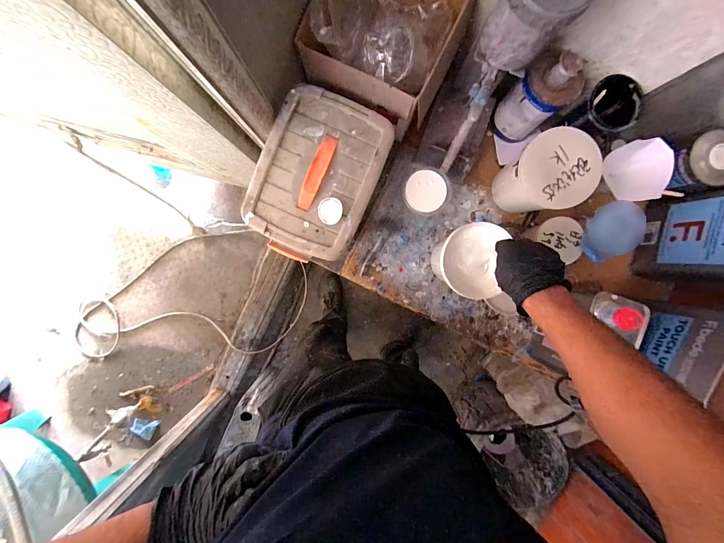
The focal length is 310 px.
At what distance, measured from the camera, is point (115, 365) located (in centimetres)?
138.5

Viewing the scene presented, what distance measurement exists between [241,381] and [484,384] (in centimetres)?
98.4

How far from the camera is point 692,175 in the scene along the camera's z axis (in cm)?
58.6

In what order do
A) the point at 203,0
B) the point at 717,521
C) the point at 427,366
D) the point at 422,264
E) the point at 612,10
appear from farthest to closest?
the point at 427,366, the point at 422,264, the point at 612,10, the point at 203,0, the point at 717,521

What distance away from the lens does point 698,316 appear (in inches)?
21.03

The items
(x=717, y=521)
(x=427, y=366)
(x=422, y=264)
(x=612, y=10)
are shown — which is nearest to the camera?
(x=717, y=521)

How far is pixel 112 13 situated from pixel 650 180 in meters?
0.853

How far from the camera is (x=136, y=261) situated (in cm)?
141.5

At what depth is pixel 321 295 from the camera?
1322 millimetres

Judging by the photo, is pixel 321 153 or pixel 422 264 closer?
pixel 321 153

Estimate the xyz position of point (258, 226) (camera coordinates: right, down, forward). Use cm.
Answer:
(-18.3, -8.0, 54.4)

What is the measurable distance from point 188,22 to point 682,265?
0.905 metres

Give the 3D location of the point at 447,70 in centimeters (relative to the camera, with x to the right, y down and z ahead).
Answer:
(17.1, -40.2, 61.6)

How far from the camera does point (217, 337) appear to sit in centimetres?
136.2

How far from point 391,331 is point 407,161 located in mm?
799

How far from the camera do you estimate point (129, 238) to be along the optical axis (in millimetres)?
1428

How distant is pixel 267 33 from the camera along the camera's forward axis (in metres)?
0.446

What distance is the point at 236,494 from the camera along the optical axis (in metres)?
0.316

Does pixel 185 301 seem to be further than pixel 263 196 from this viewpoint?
Yes

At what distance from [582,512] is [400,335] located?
0.775 meters

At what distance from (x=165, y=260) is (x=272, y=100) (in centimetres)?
117.6

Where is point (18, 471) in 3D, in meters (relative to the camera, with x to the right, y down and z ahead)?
(-0.980, 0.572, 0.884)

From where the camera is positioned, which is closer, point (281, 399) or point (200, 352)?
point (281, 399)
